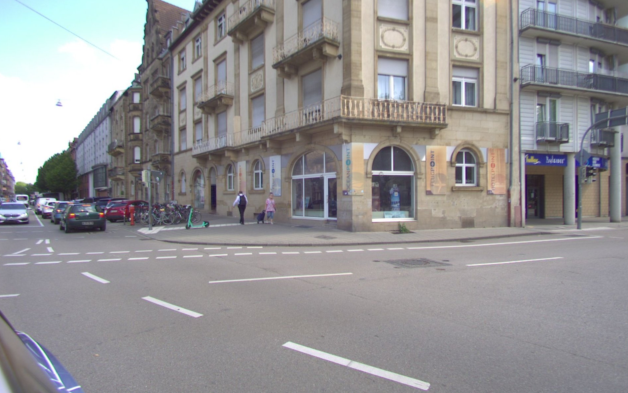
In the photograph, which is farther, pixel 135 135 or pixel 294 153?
pixel 135 135

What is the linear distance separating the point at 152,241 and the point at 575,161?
22.3 meters

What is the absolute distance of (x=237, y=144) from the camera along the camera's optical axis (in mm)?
21072

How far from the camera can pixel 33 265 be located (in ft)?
28.0

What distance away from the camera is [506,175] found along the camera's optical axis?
16.5 meters

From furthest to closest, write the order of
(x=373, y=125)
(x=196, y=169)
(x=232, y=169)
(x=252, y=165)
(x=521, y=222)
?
(x=196, y=169), (x=232, y=169), (x=252, y=165), (x=521, y=222), (x=373, y=125)

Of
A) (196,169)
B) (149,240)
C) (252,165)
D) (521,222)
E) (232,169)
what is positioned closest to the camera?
(149,240)

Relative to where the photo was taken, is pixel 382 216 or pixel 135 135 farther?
pixel 135 135

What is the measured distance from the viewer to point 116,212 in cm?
2232

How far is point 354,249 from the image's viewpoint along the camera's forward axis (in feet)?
38.4

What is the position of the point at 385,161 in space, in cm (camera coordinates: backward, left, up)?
(-2058, -442, 210)

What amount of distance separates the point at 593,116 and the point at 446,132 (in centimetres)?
1061

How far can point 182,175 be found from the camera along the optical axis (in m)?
29.8

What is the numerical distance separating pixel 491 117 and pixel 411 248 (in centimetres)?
873

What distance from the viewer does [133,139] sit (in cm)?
4002

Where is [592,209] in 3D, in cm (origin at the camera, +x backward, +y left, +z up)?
(-2395, -1993, -91)

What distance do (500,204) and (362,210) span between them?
24.3 feet

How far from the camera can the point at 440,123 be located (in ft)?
49.1

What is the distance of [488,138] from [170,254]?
15.0 metres

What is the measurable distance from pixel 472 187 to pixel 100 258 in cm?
1564

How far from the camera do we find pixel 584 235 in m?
15.1

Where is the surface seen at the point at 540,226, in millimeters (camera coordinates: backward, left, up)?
(-19185, -13034, -1678)

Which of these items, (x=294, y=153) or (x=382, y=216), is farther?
(x=294, y=153)
